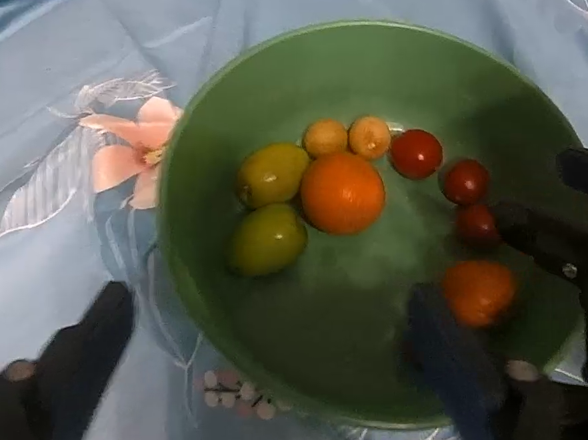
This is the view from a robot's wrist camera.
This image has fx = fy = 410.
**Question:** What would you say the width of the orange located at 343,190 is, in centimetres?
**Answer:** The orange located at 343,190 has a width of 4.5 cm.

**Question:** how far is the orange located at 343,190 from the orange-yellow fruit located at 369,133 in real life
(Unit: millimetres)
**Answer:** The orange-yellow fruit located at 369,133 and the orange located at 343,190 are 58 mm apart.

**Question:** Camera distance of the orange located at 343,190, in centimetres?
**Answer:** The range from the camera to the orange located at 343,190 is 20.5 cm.

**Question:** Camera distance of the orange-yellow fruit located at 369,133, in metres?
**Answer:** The estimated depth of the orange-yellow fruit located at 369,133 from the camera is 0.245 m.

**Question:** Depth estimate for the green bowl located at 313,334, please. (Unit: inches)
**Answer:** In this image, the depth of the green bowl located at 313,334 is roughly 7.7 in.

